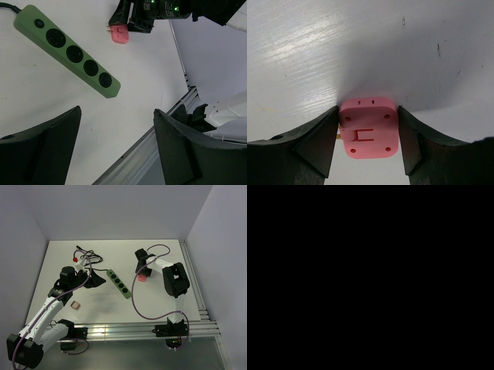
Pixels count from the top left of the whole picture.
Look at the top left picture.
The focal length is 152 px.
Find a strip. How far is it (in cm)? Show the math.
Position in the image: (69, 56)
Opposite edges: (60, 62), (77, 43)
Apparent span = √((77 - 60)² + (62 - 43)²) = 25 px
Real span ≈ 5.3 cm
Distance = focal length · real span / apparent span = 152 · 5.3 / 25 = 32.2 cm
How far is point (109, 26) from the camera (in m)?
0.420
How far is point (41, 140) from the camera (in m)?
0.079
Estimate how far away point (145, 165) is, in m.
0.461
